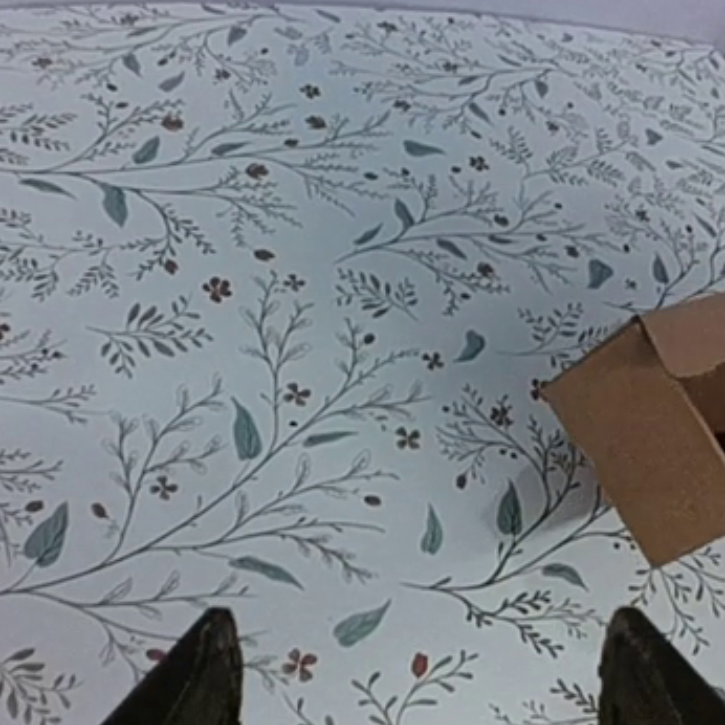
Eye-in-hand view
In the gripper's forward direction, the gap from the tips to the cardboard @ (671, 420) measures 15.2 cm.
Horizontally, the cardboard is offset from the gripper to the right.
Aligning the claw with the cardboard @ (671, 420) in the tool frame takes 9.6 cm right and 7.2 cm down.
